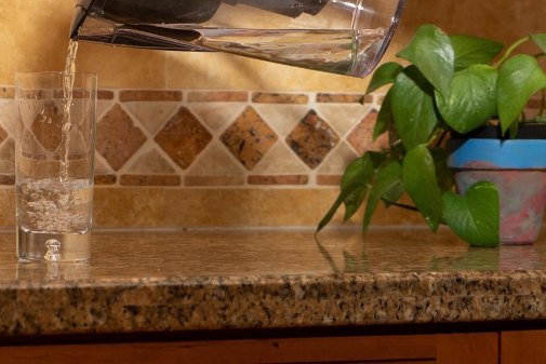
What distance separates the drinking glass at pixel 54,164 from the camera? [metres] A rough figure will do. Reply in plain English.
The camera is 1.3 m from the drinking glass at pixel 54,164.

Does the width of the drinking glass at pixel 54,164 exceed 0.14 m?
No

